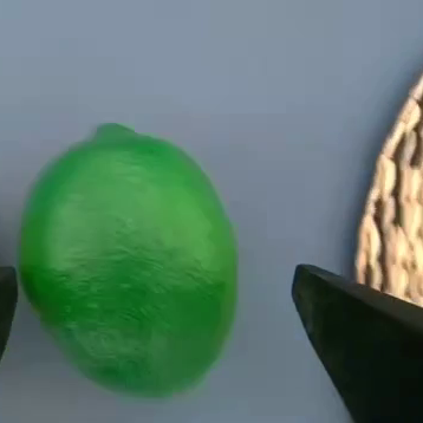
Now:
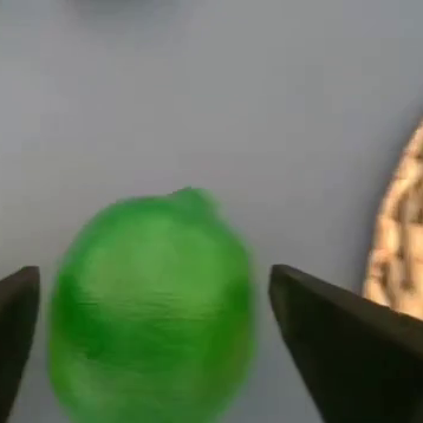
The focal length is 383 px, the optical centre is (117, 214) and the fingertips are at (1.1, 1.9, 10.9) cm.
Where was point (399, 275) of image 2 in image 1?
[392, 214]
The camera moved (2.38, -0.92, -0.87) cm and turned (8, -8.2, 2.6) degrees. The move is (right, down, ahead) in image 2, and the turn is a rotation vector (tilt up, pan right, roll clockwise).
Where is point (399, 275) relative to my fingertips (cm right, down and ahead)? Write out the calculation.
Match in image 1: (392, 214)
Lens distortion: small
With the camera's turn undone = (392, 214) rotated by (-8, 8.2, -2.6) degrees = (489, 256)
Shift in x = 489 - 399 = 90 px
Pixels from centre = 489 - 117 = 372 px
Depth = (focal length × move right - pixels from centre × move ahead) / shift = (383 × 2.38 - 372 × (-0.87)) / 90 = (911.54 - (-323.64)) / 90 = 1235.18 / 90 = 13.7 cm
Right of the camera = (x - centre x) × depth / focal length = (399 - 117) × 13.7 / 383 = 10.1 cm
Down from the camera = (y - centre y) × depth / focal length = (275 - 214) × 13.7 / 383 = 2.2 cm
Offset = (right, down, depth) - fingertips = (10.1, 2.2, 13.7) - (1.1, 1.9, 10.9) = (9.0, 0.3, 2.8) cm
Between the fingers? no
